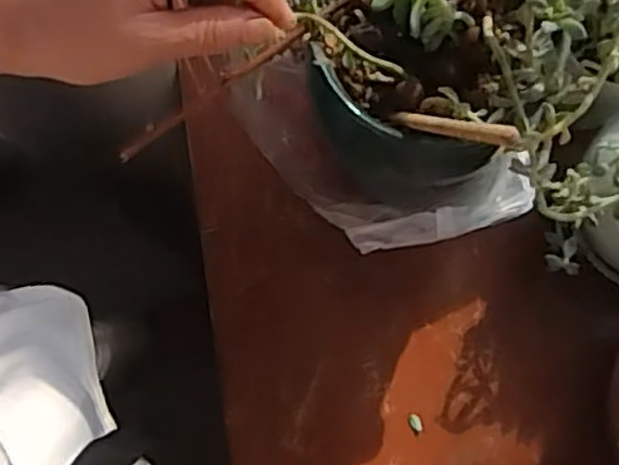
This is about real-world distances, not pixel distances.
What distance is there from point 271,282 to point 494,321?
6.95 inches

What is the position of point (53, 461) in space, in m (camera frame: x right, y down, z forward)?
(-0.126, 0.112, 0.397)

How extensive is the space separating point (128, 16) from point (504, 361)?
1.332 feet

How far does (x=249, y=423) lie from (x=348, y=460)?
0.259 feet

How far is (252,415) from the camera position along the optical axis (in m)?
0.597

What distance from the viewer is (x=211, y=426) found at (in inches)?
46.16

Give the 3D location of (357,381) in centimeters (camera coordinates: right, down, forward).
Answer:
(3.7, 11.2, 59.7)

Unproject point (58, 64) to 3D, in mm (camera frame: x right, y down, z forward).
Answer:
(-110, -74, 337)

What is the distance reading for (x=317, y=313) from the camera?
0.609 metres

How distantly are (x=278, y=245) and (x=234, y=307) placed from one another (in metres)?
0.059

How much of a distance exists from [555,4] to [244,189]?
1.128 feet

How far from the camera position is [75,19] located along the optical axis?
1.060ft

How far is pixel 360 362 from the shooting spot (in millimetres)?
600

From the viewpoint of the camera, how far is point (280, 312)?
610mm

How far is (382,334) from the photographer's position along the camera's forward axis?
1.985 ft

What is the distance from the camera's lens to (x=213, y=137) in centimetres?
61.7

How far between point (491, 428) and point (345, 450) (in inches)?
4.31

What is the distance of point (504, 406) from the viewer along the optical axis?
58.7 cm
